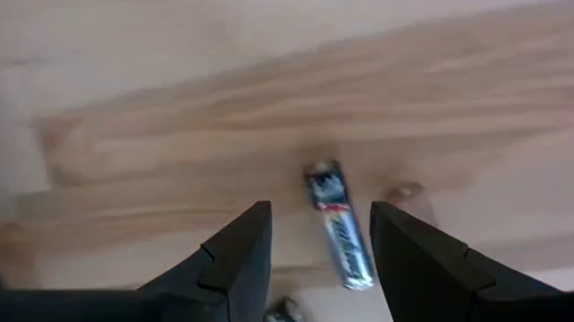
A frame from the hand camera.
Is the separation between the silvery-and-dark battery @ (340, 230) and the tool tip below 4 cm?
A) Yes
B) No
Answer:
A)
